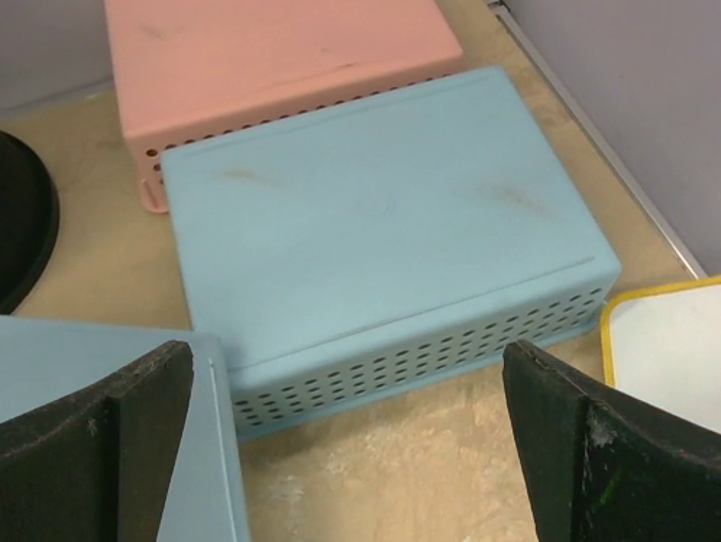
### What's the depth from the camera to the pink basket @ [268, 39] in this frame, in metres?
Around 0.461 m

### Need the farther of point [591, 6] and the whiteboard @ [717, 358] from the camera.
Point [591, 6]

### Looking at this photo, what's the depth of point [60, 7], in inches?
Around 20.2 in

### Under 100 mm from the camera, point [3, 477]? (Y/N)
Y

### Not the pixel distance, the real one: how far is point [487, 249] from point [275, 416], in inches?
Around 6.8 in

